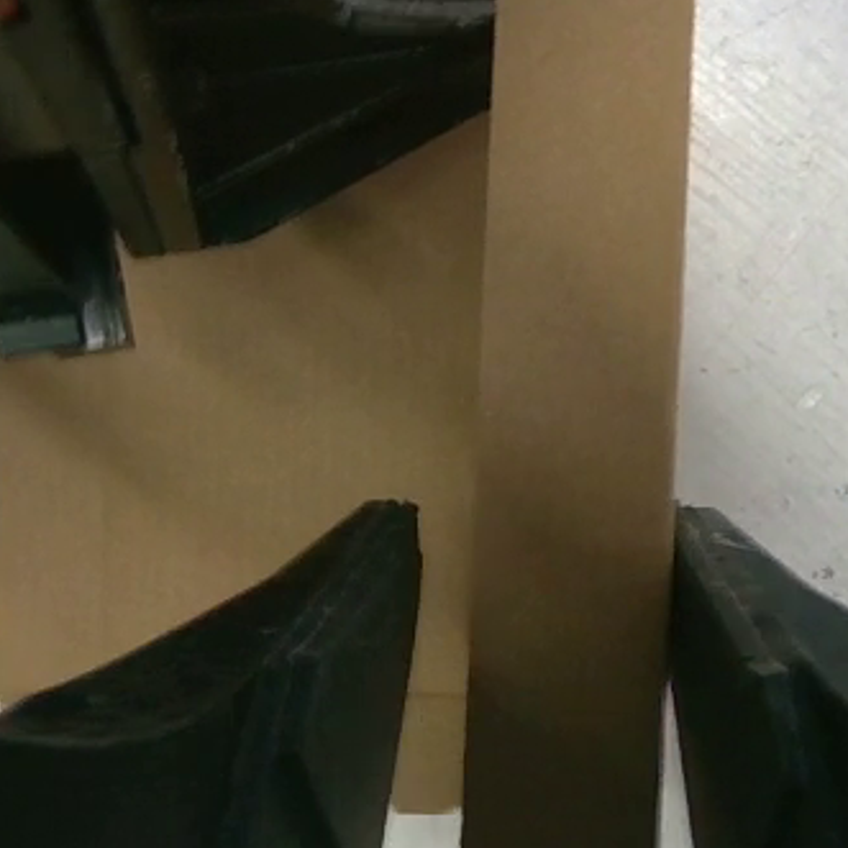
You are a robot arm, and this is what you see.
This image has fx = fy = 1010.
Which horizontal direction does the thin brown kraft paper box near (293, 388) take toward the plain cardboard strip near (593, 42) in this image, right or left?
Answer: right
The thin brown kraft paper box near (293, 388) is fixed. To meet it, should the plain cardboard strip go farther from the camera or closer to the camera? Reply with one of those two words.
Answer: farther
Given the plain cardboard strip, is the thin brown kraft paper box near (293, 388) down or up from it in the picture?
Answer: down
